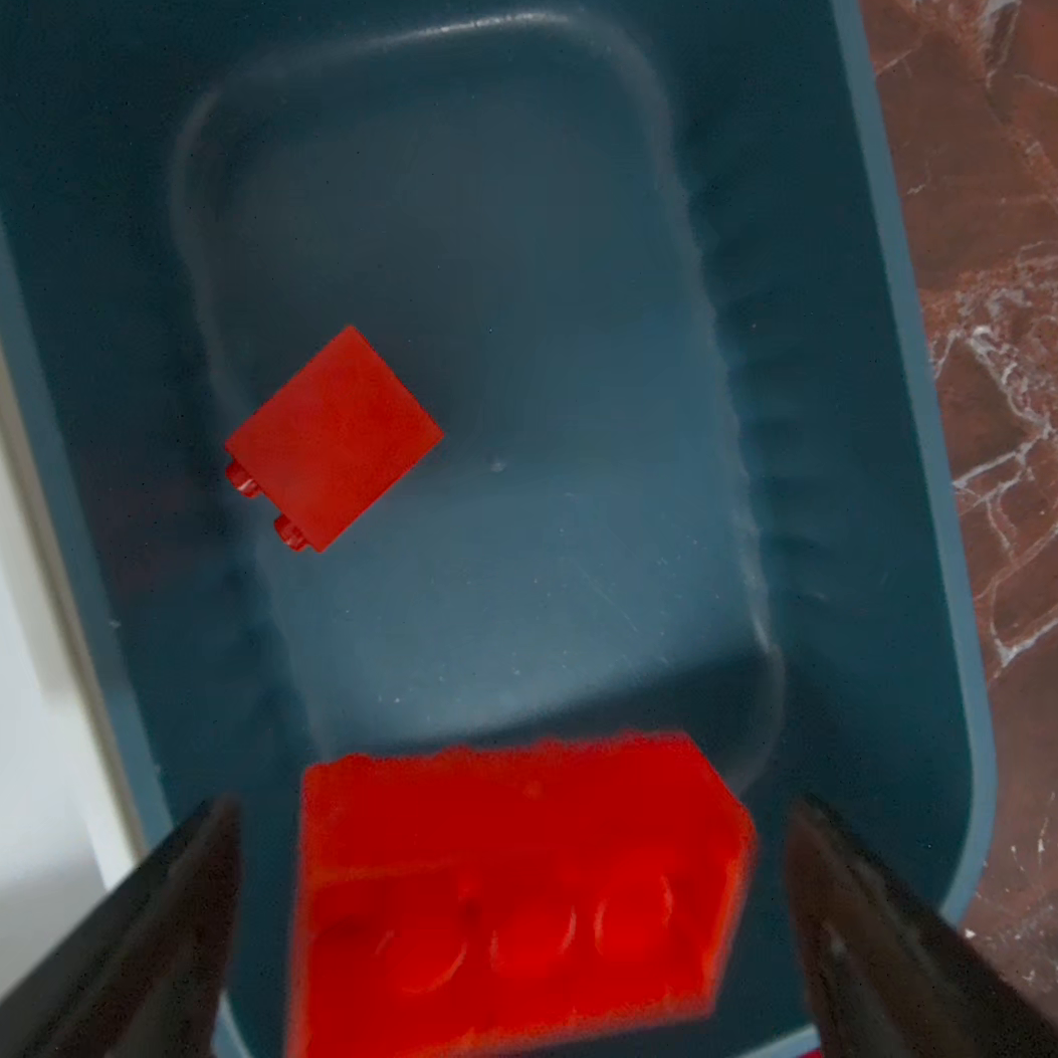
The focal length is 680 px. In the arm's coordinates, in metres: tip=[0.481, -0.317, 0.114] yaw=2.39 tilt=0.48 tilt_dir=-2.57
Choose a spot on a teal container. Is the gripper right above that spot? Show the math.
Teal container: at (470, 106)
Where the gripper would land: (460, 647)
Offset right in the image ~ 0.003 m
Offset up in the image ~ 0.139 m
Image right, in the arm's axes = (cos(yaw), sin(yaw)) = (cos(2.39), sin(2.39)) = (-0.731, 0.683)
Image up, in the arm's axes = (-sin(yaw), cos(yaw)) = (-0.683, -0.731)
Move = offset right * image right + offset up * image up = 0.003 * (-0.731, 0.683) + 0.139 * (-0.683, -0.731) = (-0.097, -0.100) m
Goal = tip + move = (0.481, -0.317) + (-0.097, -0.100) = (0.384, -0.417) m
Distance to move = sqrt((-0.097)**2 + (-0.100)**2) = 0.139 m
Lined up (within 0.02 m)? 0.139 >= 0.02, so no
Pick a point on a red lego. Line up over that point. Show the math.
Red lego: at (344, 427)
Where the gripper would land: (460, 647)
Offset right in the image ~ -0.028 m
Offset up in the image ~ 0.056 m
Image right, in the arm's axes = (cos(yaw), sin(yaw)) = (cos(2.39), sin(2.39)) = (-0.731, 0.683)
Image up, in the arm's axes = (-sin(yaw), cos(yaw)) = (-0.683, -0.731)
Move = offset right * image right + offset up * image up = -0.028 * (-0.731, 0.683) + 0.056 * (-0.683, -0.731) = (-0.018, -0.060) m
Goal = tip + move = (0.481, -0.317) + (-0.018, -0.060) = (0.463, -0.377) m
Distance to move = sqrt((-0.018)**2 + (-0.060)**2) = 0.063 m
Lined up already (within 0.02 m)? 0.063 >= 0.02, so no
